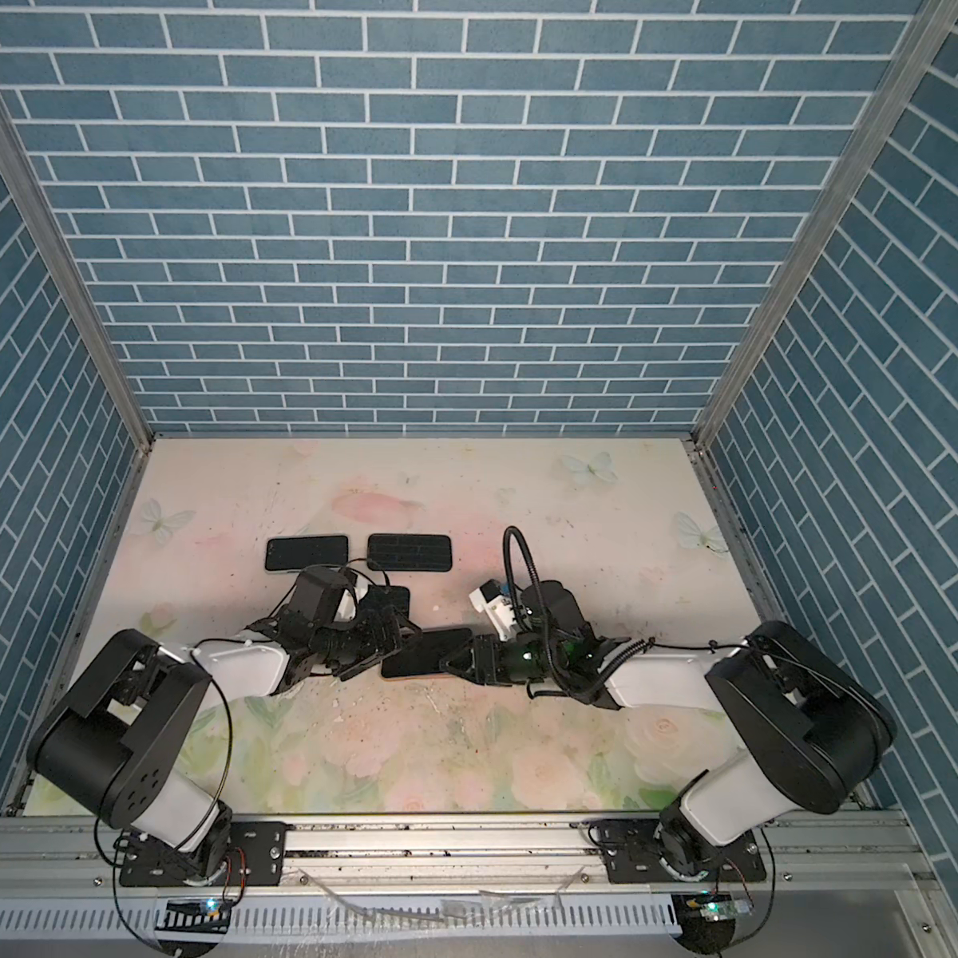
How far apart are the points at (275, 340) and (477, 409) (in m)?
0.430
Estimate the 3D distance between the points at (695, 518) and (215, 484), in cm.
93.0
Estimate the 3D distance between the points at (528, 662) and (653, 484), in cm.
57.0
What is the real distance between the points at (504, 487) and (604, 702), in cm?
53.5
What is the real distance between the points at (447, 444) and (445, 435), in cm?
3.7
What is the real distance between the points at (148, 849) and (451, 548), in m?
0.624
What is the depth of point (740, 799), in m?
0.570
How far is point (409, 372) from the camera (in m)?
1.152
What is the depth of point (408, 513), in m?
1.115
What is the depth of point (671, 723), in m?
0.866
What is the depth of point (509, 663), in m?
0.795
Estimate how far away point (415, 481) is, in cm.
116.1
